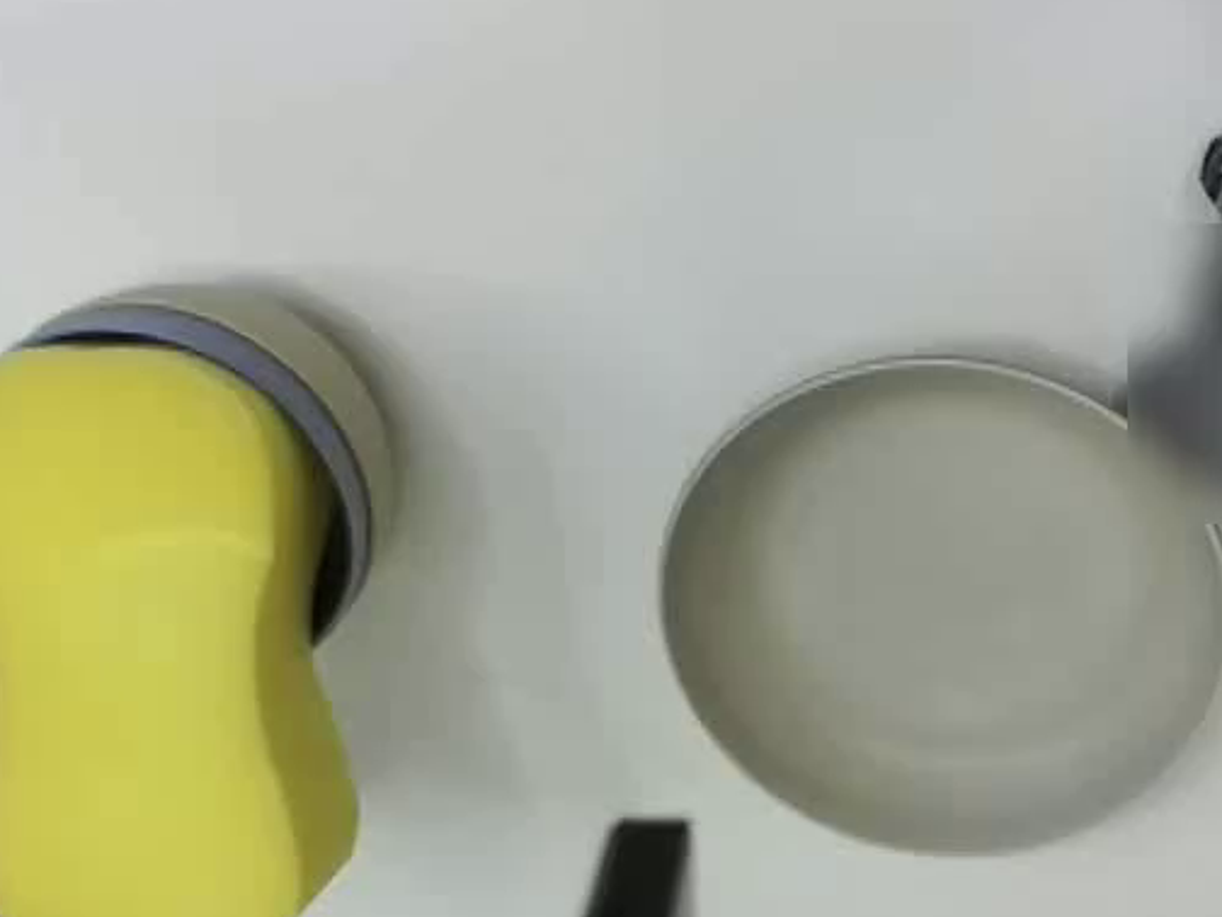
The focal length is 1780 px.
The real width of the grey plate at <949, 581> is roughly 22.2 centimeters.
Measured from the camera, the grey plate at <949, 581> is 73.2 centimeters away.
